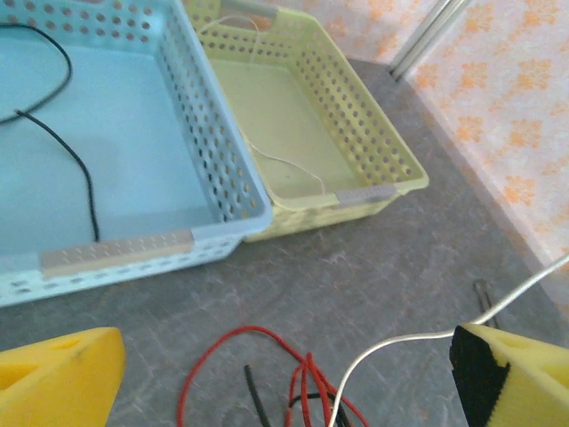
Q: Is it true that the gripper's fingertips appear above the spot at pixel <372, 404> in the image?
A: Yes.
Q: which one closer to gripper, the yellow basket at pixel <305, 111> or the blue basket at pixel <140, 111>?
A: The blue basket is the closer one.
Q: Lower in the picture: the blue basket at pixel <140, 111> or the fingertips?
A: The fingertips are lower in the picture.
